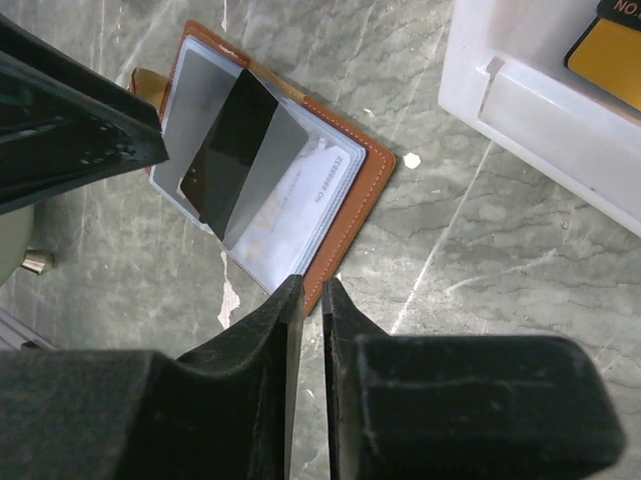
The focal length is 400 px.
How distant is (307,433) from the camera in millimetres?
231

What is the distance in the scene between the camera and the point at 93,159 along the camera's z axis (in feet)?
0.52

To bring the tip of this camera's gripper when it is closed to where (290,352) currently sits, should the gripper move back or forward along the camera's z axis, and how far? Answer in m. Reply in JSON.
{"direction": "back", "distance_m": 0.032}

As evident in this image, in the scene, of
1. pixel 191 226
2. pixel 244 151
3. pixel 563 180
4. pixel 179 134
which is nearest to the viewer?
pixel 563 180

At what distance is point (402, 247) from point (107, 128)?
13.3 centimetres

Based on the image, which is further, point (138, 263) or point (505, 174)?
point (138, 263)

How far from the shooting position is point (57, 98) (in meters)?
0.14

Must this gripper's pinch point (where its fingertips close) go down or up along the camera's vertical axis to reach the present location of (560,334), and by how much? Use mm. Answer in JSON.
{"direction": "down", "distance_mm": 20}

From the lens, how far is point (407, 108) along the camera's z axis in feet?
0.55

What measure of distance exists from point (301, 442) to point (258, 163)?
0.543ft

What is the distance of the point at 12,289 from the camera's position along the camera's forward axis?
47.7cm

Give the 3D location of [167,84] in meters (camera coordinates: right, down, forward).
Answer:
(-0.100, -0.096, 0.244)

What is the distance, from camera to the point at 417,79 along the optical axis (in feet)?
0.53

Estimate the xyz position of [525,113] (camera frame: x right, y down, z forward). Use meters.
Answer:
(0.054, -0.034, 0.107)

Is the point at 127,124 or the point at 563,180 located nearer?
the point at 563,180

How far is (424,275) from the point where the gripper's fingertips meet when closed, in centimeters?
5.2

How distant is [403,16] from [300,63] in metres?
0.06

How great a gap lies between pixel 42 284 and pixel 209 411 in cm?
47.4

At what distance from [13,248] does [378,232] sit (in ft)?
1.11

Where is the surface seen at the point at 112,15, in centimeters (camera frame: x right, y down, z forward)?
(-15.2, -15.7, 27.5)

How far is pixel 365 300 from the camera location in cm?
19.4

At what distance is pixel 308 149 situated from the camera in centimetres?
18.8

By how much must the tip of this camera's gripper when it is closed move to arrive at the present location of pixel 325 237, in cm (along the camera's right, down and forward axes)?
(0.2, -1.7, 4.1)

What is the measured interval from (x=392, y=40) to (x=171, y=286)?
21.9cm

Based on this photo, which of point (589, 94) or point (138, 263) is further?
point (138, 263)

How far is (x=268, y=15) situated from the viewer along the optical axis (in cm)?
20.0

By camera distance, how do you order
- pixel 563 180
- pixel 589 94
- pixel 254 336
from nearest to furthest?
pixel 254 336 → pixel 563 180 → pixel 589 94
